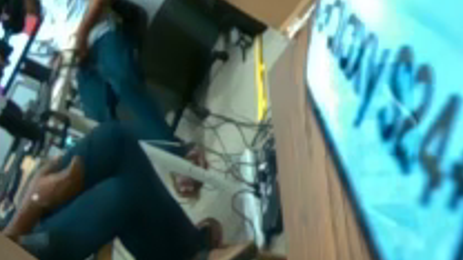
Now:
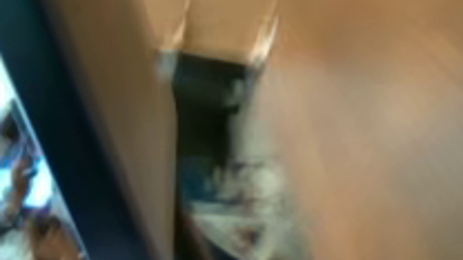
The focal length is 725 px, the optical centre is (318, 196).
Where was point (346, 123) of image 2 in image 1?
hidden
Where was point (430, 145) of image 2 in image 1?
out of view
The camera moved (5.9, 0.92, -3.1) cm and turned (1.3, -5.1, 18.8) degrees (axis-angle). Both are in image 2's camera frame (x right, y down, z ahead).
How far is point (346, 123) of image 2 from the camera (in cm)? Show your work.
Match in image 1: hidden, so can't triangulate
Depth ~ 63.2 cm
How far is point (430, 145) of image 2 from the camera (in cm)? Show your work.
Match in image 1: out of view, so can't triangulate
Depth ~ 49.4 cm
